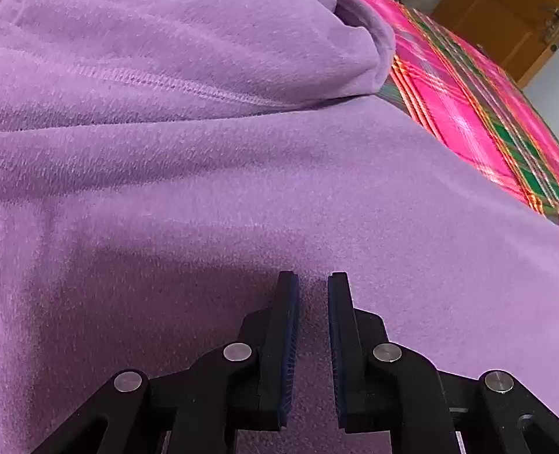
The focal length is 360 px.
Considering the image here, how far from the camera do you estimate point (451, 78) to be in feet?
1.229

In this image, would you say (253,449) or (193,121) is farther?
(193,121)

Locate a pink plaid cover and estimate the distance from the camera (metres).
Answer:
(482, 114), 0.352 metres

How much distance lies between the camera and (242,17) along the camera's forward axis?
141 mm

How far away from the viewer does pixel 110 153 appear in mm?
114

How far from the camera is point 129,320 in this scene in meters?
0.105

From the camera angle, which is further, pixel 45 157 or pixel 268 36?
pixel 268 36

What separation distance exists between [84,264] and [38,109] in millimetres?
54

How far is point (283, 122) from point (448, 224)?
0.337ft

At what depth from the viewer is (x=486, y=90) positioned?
0.432m

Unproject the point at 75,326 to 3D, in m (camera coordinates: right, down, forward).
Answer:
(-0.064, 0.032, 0.097)

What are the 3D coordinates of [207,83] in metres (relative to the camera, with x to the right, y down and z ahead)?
(-0.030, -0.057, 0.134)

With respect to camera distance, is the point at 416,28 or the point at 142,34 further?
the point at 416,28

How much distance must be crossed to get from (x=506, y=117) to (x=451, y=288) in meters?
0.372

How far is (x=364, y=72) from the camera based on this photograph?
0.182 metres

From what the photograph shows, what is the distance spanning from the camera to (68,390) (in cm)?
8.8

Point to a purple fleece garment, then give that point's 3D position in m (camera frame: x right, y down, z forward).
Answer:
[202, 168], at (-0.030, -0.022, 0.137)

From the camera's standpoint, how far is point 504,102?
450 mm

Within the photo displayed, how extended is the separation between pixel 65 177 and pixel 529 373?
230mm
